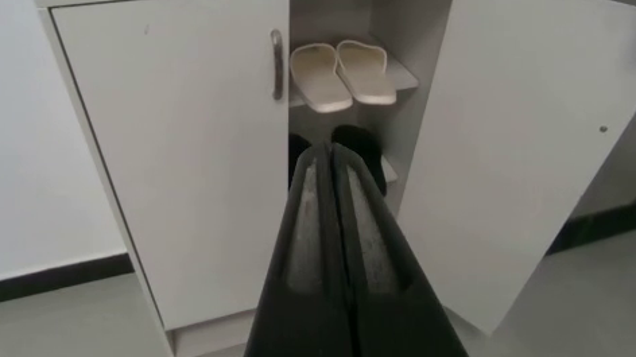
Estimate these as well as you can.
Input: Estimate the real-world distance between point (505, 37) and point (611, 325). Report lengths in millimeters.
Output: 960 mm
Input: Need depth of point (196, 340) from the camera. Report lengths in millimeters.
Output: 1010 mm
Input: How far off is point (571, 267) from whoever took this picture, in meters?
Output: 1.290 m
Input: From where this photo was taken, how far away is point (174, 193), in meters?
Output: 0.652 m
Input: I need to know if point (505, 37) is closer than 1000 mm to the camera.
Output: yes
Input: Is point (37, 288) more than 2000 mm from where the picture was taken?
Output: no
